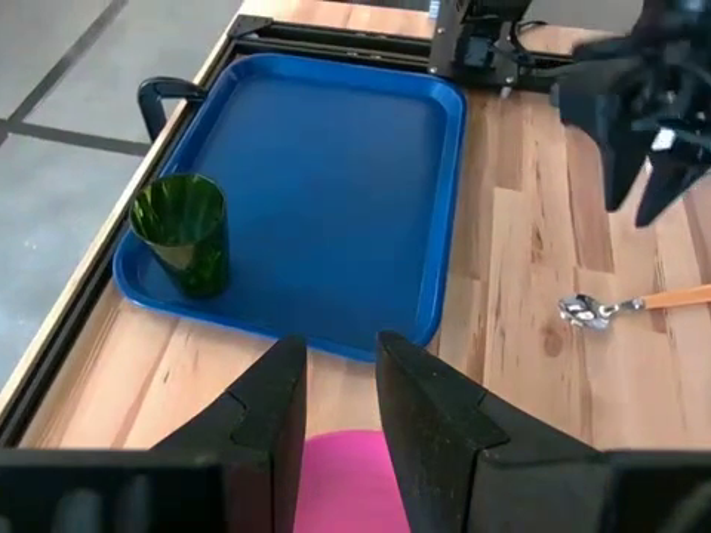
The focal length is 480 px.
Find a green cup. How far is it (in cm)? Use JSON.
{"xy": [178, 208], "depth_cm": 47.9}
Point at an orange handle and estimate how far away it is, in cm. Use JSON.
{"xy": [708, 293], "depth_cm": 50.2}
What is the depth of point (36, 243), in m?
1.657
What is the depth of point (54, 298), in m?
1.529
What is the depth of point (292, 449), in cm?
7.3
